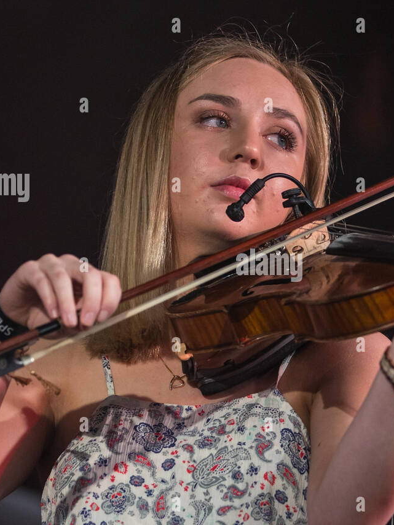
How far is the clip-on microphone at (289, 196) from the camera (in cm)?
139.1
